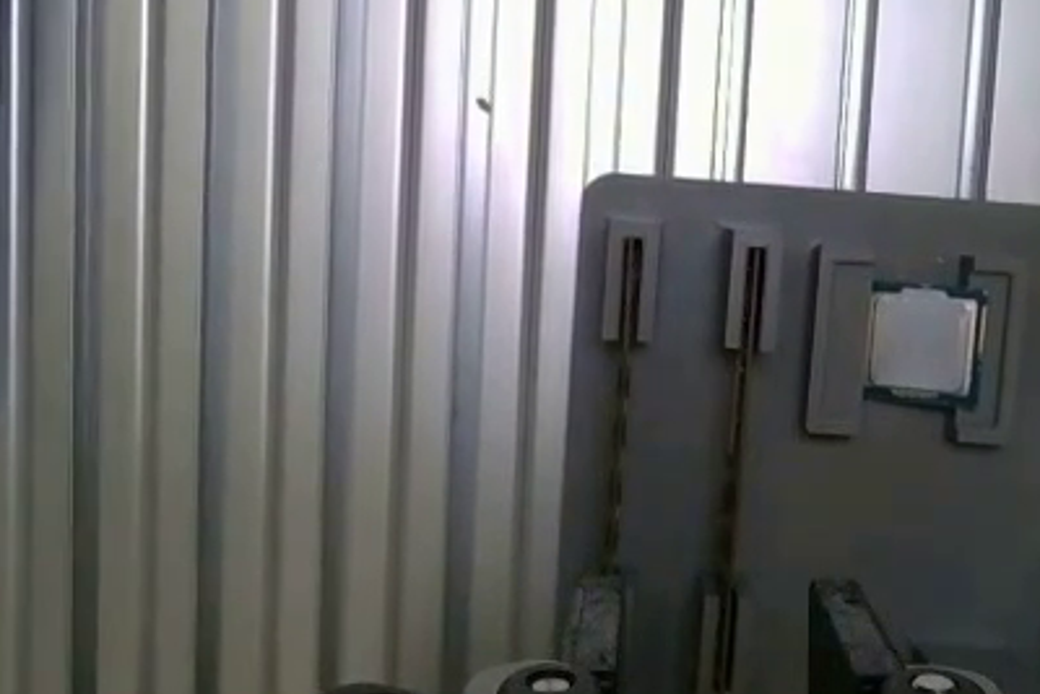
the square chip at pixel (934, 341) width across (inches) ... 1.3
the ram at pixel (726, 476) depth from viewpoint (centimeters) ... 32.5
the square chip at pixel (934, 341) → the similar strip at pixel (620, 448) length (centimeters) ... 10.3
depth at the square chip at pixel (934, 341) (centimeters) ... 31.6
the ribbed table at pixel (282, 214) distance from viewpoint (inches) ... 12.7
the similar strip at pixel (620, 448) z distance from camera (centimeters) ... 32.2
